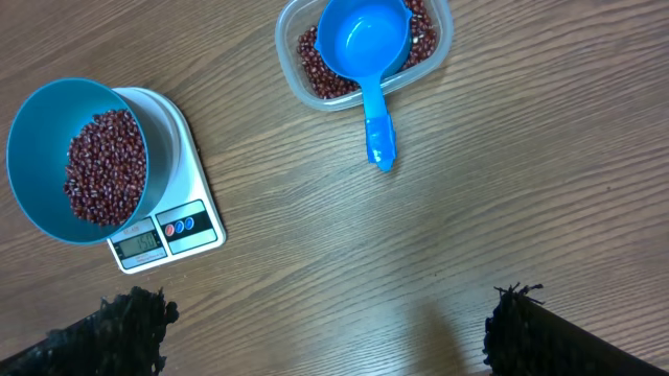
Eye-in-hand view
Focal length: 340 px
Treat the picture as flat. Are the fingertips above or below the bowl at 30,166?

below

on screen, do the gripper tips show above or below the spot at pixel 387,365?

above

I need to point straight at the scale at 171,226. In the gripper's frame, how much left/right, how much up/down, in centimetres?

19.9 cm left, 14.6 cm down

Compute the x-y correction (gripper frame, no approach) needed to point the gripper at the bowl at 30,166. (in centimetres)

33.0 cm left, 6.1 cm down

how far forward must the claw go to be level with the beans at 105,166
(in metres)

about 0.289 m

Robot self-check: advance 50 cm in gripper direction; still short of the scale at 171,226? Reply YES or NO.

NO

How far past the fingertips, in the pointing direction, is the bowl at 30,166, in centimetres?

about 26.8 cm

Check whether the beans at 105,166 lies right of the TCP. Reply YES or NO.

NO

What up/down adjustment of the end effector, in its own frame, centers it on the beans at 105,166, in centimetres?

6.9 cm down

